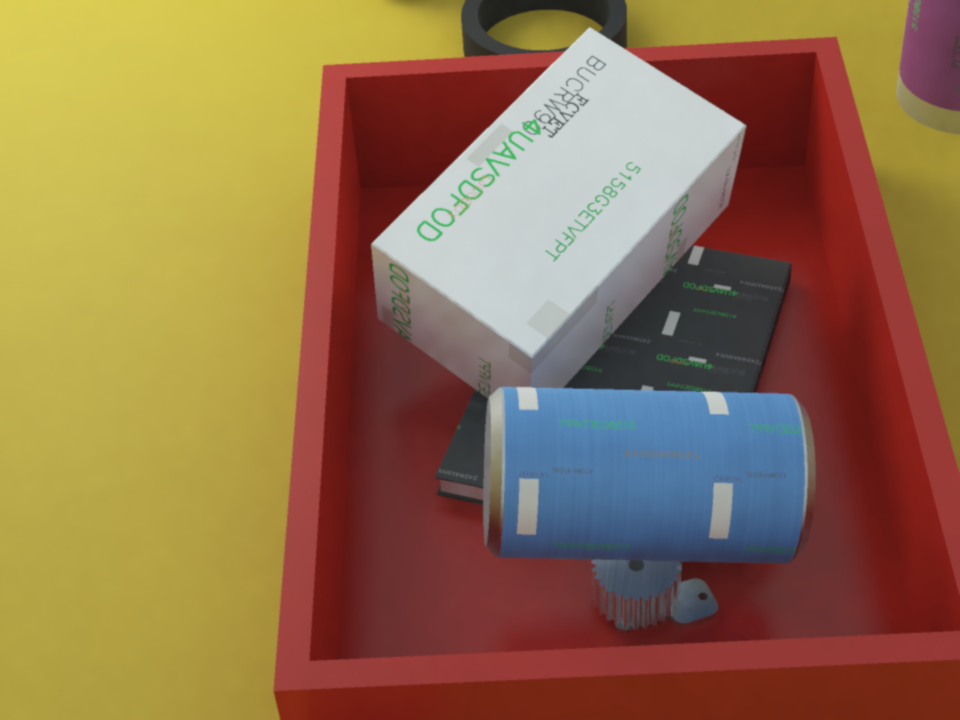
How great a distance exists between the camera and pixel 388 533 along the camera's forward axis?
2.517 ft

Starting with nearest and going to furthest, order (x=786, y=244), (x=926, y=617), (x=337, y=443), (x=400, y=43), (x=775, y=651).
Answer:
(x=775, y=651) → (x=926, y=617) → (x=337, y=443) → (x=786, y=244) → (x=400, y=43)

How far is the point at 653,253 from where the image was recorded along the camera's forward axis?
0.792m

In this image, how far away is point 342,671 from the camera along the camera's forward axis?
62.9cm

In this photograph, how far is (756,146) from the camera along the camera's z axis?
92.1 centimetres

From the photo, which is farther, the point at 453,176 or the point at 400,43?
the point at 400,43

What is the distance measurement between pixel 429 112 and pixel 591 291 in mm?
195

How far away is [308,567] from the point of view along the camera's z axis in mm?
664

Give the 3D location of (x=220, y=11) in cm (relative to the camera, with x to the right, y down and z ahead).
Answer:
(-15.7, -21.2, 107.0)

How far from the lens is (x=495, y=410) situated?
0.667m

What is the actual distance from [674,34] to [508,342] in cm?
35.6

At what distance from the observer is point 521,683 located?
62.5 cm

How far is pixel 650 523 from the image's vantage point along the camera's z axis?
2.162 ft

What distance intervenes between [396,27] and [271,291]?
235mm

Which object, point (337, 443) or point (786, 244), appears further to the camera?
point (786, 244)

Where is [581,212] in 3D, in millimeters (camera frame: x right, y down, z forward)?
(44, -64, 769)

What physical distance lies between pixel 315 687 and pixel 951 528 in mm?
243
